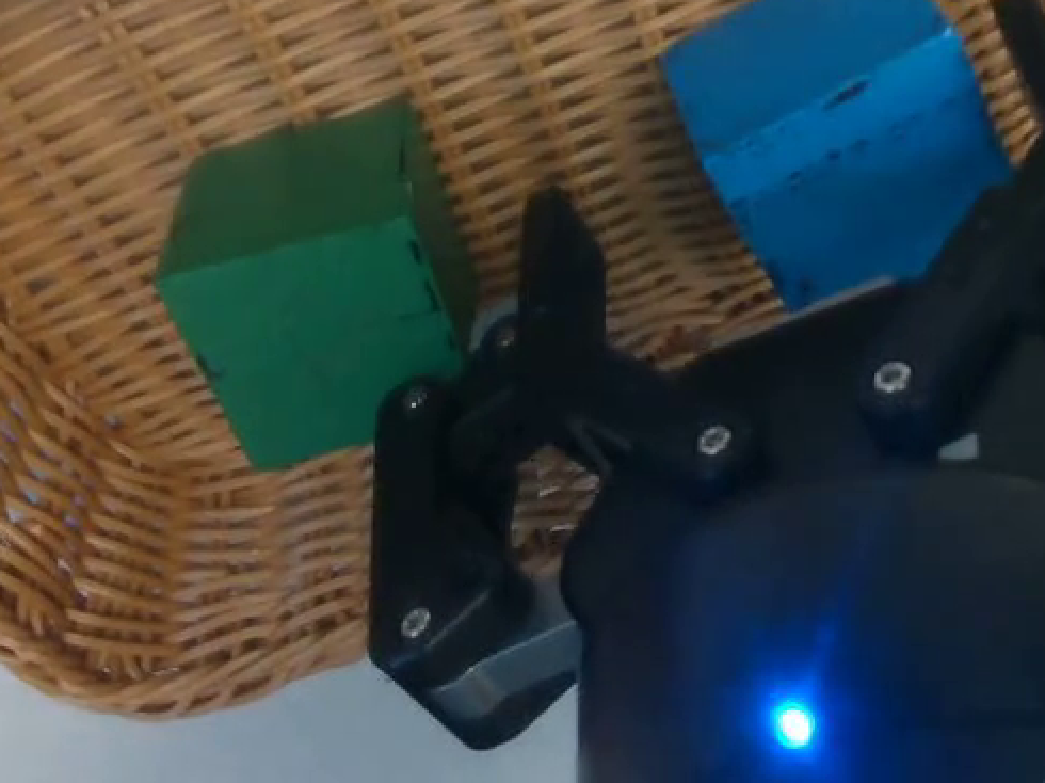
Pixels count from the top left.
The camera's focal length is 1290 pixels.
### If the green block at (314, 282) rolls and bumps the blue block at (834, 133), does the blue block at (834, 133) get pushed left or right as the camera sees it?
Right.

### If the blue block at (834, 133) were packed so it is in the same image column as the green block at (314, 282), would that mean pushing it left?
Yes.

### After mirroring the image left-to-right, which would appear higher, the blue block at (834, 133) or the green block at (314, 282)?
The blue block.

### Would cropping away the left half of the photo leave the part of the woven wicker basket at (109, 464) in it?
No.

